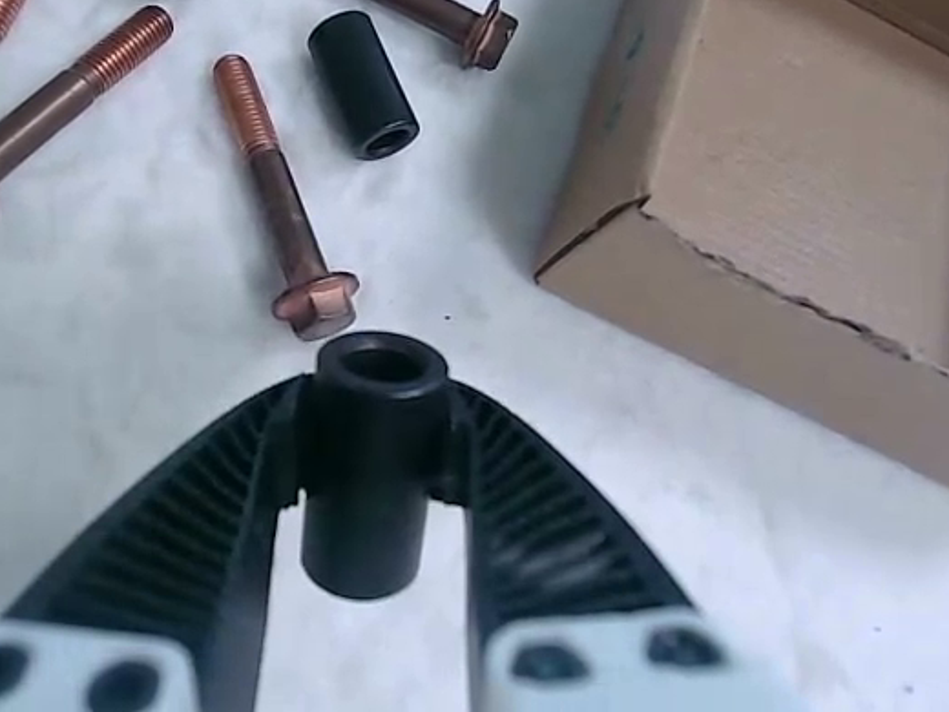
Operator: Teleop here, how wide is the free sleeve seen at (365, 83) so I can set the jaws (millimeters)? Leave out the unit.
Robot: 17
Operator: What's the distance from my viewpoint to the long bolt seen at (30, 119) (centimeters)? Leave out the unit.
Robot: 18.3
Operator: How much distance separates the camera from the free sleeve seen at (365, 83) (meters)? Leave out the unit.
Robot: 0.203
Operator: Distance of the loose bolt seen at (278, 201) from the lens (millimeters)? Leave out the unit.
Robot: 194
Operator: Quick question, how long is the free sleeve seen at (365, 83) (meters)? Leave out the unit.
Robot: 0.037
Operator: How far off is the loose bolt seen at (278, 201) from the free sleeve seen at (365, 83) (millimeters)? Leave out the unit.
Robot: 37
